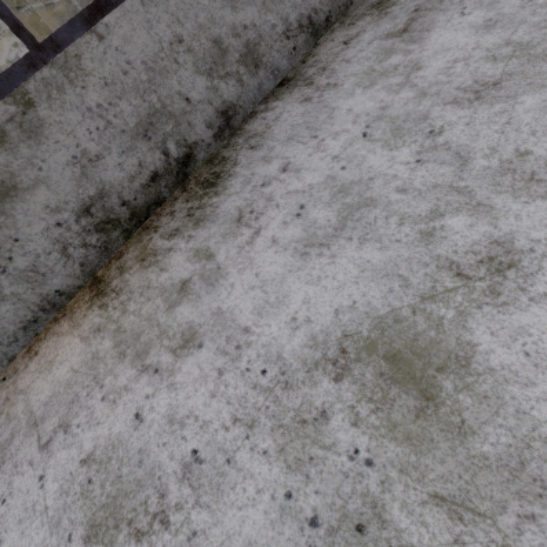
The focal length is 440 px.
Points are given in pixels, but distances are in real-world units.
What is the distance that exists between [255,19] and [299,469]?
2.14 metres

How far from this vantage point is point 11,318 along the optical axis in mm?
1972

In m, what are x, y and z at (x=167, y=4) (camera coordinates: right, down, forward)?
(-0.49, -1.25, 1.91)

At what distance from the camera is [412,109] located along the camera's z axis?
169cm

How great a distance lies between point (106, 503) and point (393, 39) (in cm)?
225

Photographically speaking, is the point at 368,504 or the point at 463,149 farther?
the point at 463,149

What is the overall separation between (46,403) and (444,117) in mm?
1828

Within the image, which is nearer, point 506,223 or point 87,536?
point 506,223

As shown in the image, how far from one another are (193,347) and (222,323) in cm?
12

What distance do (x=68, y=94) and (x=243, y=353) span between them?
52.2 inches

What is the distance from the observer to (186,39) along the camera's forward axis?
79.7 inches

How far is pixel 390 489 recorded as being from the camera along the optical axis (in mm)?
984

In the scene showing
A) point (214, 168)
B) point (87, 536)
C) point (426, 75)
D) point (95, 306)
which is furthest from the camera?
point (214, 168)

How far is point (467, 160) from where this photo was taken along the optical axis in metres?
1.39

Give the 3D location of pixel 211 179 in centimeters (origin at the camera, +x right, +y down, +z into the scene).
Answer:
(-31, -47, 214)

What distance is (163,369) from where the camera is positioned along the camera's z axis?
1530 millimetres

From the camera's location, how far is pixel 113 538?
1256 mm

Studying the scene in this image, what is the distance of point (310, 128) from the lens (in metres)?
1.97

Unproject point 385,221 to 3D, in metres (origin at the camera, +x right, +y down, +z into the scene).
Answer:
(0.36, -0.18, 1.42)

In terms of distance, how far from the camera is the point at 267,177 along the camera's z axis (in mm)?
1909

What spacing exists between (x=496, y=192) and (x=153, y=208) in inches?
62.3

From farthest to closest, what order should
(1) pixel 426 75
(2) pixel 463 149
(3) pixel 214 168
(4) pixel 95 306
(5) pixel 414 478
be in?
(3) pixel 214 168
(4) pixel 95 306
(1) pixel 426 75
(2) pixel 463 149
(5) pixel 414 478

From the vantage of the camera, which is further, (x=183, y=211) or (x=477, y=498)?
(x=183, y=211)
